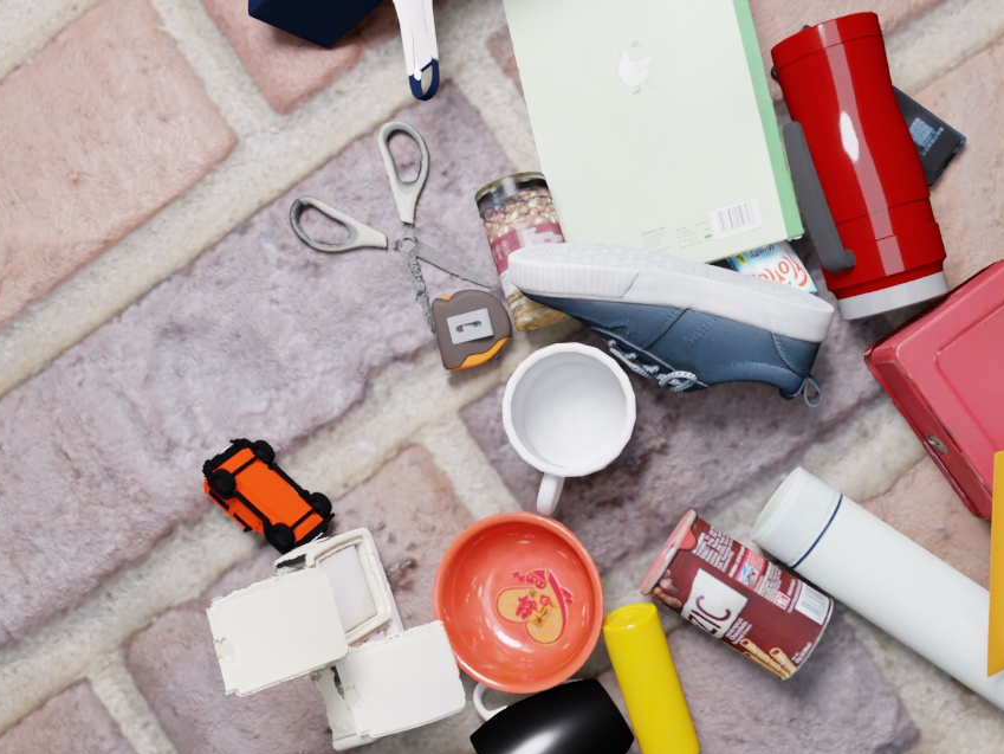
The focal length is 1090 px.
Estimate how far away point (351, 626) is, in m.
0.68
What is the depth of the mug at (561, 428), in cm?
78.3
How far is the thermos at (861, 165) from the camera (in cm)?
76.0
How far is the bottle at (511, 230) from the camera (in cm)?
80.5
